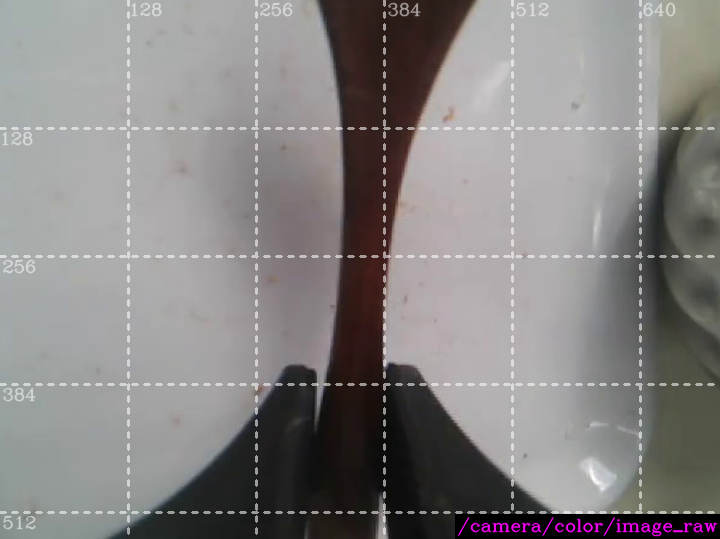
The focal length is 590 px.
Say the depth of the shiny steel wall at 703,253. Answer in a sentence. Relative to the camera, the shiny steel wall at 703,253 sits at a depth of 153 mm.
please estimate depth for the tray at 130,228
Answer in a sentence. In this image, the depth of the tray at 130,228 is roughly 125 mm.
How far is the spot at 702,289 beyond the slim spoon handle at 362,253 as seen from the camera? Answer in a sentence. Relative to the slim spoon handle at 362,253, the spot at 702,289 is further back by 58 mm.
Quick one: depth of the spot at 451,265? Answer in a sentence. From the viewpoint of this photo, the spot at 451,265 is 159 mm away.
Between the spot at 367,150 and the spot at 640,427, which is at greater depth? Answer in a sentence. Of the two, the spot at 367,150 and the spot at 640,427, the farther is the spot at 640,427.
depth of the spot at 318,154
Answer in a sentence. From the lens, the spot at 318,154 is about 138 mm away.
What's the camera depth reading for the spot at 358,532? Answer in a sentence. Looking through the camera, the spot at 358,532 is about 115 mm away.
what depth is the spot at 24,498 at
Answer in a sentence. The range from the camera to the spot at 24,498 is 127 mm.
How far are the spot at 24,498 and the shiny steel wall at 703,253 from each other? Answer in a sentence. The spot at 24,498 and the shiny steel wall at 703,253 sit about 170 mm from each other.
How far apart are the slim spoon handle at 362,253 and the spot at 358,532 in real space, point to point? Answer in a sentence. Going straight from the slim spoon handle at 362,253 to the spot at 358,532 covers 55 mm.
